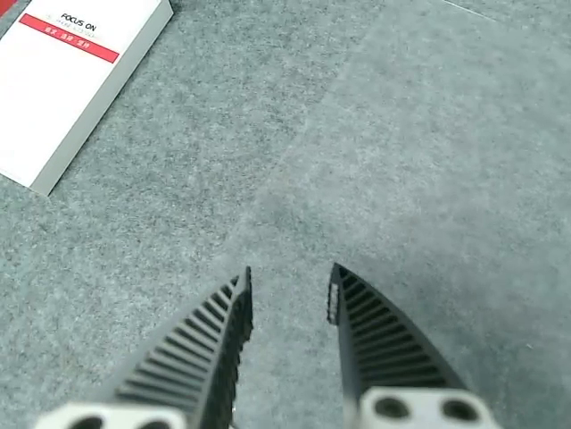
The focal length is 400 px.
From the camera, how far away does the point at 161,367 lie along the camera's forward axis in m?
0.087

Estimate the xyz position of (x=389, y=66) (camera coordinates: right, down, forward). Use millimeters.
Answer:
(82, -116, 313)

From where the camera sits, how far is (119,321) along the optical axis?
27.0cm

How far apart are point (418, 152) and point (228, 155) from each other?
0.139 meters

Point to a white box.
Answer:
(63, 80)

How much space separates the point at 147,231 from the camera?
11.28 inches

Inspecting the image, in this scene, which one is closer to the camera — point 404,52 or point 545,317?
point 545,317

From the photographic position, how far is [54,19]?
314mm

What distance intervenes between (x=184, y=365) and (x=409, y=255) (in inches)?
8.41

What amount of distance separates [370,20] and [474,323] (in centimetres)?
24.1

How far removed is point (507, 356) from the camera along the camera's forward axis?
0.253 meters

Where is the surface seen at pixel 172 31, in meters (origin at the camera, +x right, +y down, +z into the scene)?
(-0.091, -0.151, 0.331)

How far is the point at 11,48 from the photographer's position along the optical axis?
30.8cm

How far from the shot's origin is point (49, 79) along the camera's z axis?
30.0cm

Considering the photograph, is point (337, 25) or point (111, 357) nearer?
point (111, 357)

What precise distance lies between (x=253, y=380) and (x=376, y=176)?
0.161 metres

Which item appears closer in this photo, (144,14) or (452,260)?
(452,260)

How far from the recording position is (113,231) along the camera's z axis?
288mm
